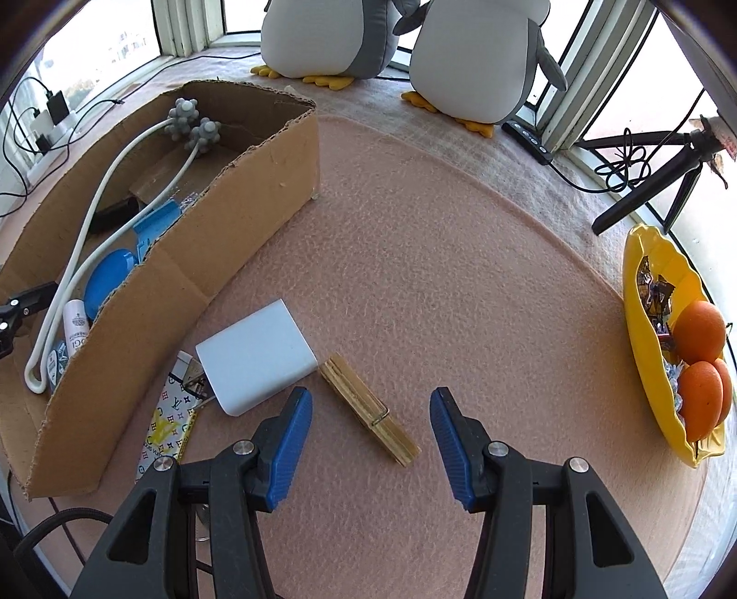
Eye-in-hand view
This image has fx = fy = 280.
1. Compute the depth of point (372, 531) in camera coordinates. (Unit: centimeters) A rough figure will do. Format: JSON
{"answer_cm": 11}
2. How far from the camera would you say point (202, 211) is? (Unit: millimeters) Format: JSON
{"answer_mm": 89}
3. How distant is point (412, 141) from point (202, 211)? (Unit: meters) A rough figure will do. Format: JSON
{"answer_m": 0.19}
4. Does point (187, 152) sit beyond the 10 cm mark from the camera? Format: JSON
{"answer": true}
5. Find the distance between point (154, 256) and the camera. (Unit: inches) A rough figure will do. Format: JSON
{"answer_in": 3}
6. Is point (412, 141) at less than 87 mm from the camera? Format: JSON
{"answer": false}
